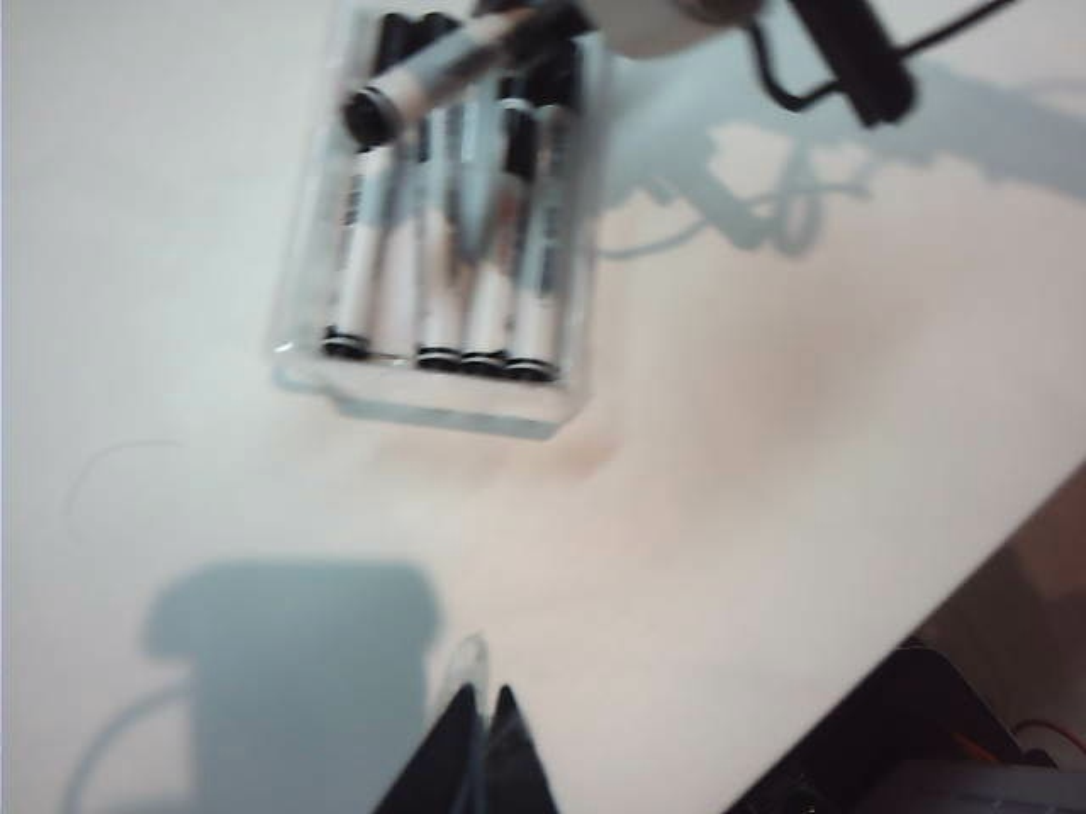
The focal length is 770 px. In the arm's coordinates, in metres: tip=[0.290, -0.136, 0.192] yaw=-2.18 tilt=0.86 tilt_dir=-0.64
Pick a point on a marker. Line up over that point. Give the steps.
Marker: at (555, 80)
Where the gripper would land: (505, 702)
Gap right in the picture ≈ 0.011 m
Gap up in the picture ≈ 0.222 m
Picture right, in the arm's axes = (cos(yaw), sin(yaw)) = (cos(-2.18), sin(-2.18)) = (-0.572, -0.820)
Picture up, in the arm's axes = (-sin(yaw), cos(yaw)) = (0.820, -0.572)
Move = gap right * picture right + gap up * picture up = 0.011 * (-0.572, -0.820) + 0.222 * (0.820, -0.572) = (0.176, -0.136) m
Target = tip + move = (0.290, -0.136) + (0.176, -0.136) = (0.466, -0.272) m
Length of the move = sqrt(0.176^2 + (-0.136)^2) = 0.222 m
Lined up to begin with (within 0.02 m)? 0.222 >= 0.02, so no
